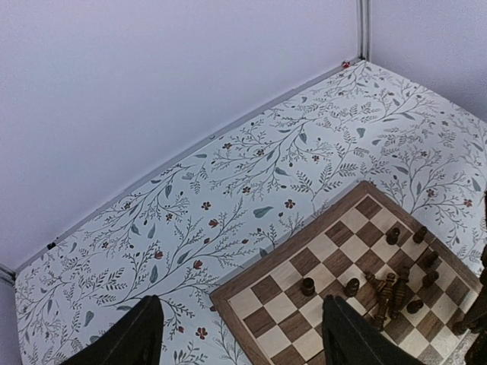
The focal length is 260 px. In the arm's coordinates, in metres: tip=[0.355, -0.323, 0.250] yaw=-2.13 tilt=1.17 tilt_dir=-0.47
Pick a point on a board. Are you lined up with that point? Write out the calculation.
Board: at (272, 321)
Where the gripper would land if it went straight down: (280, 345)
Gap right in the image ≈ -0.008 m
Gap up in the image ≈ 0.030 m
Image right, in the arm's axes = (cos(yaw), sin(yaw)) = (cos(-2.13), sin(-2.13)) = (-0.531, -0.848)
Image up, in the arm's axes = (-sin(yaw), cos(yaw)) = (0.848, -0.531)
Move = gap right × image right + gap up × image up = -0.008 × (-0.531, -0.848) + 0.030 × (0.848, -0.531) = (0.030, -0.009) m
Target = tip + move = (0.355, -0.323) + (0.030, -0.009) = (0.385, -0.332) m
Distance to move = √(0.030² + (-0.009)²) = 0.031 m
Lined up (within 0.02 m)? 0.031 ≥ 0.02, so no
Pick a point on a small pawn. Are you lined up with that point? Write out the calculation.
Small pawn: at (352, 287)
Where the gripper would land if it went straight down: (280, 345)
Gap right in the image ≈ 0.085 m
Gap up in the image ≈ 0.052 m
Image right, in the arm's axes = (cos(yaw), sin(yaw)) = (cos(-2.13), sin(-2.13)) = (-0.531, -0.848)
Image up, in the arm's axes = (-sin(yaw), cos(yaw)) = (0.848, -0.531)
Move = gap right × image right + gap up × image up = 0.085 × (-0.531, -0.848) + 0.052 × (0.848, -0.531) = (-0.001, -0.100) m
Target = tip + move = (0.355, -0.323) + (-0.001, -0.100) = (0.354, -0.423) m
Distance to move = √((-0.001)² + (-0.100)²) = 0.100 m
Lined up (within 0.02 m)? 0.100 ≥ 0.02, so no
